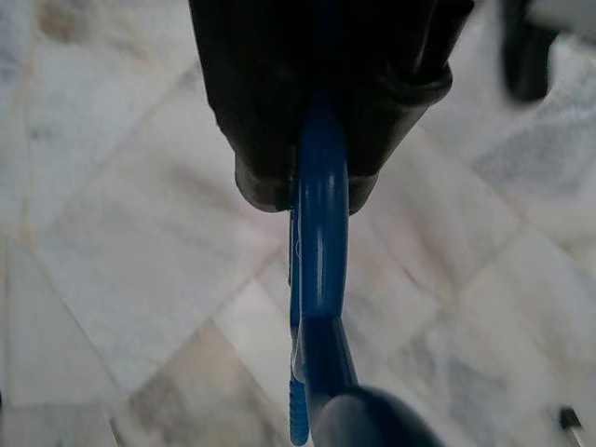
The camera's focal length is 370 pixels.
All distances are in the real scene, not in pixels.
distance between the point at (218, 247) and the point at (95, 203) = 9.2 inches
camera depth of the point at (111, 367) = 27.0 inches
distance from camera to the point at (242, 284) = 25.7 inches
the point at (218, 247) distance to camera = 25.6 inches
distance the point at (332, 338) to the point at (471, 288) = 25.8 inches
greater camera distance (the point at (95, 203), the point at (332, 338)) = the point at (95, 203)
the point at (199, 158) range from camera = 25.1 inches
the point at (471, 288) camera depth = 25.4 inches
